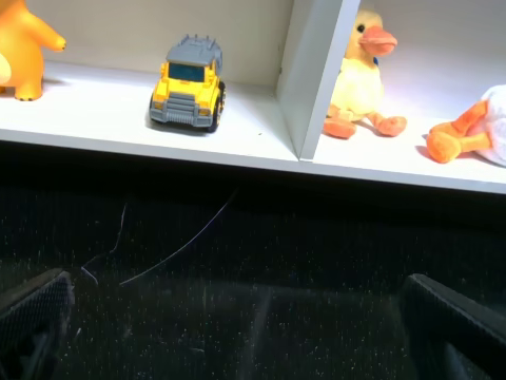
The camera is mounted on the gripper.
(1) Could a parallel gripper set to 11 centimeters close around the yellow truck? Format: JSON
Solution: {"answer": true}
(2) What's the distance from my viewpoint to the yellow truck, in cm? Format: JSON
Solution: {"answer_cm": 29.1}
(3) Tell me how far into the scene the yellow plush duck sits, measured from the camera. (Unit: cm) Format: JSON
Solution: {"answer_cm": 34.4}
